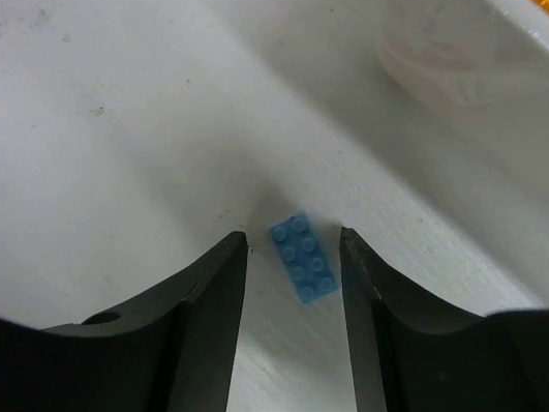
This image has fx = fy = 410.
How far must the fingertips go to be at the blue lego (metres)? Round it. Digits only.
0.01
